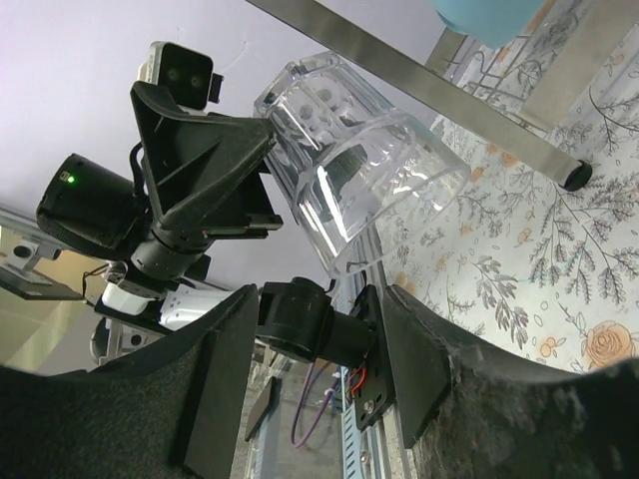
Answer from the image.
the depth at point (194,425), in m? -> 0.075
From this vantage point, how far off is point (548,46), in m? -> 0.392
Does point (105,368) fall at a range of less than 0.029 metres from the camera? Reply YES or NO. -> NO
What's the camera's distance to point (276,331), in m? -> 0.428
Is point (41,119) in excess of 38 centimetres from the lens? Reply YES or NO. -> YES
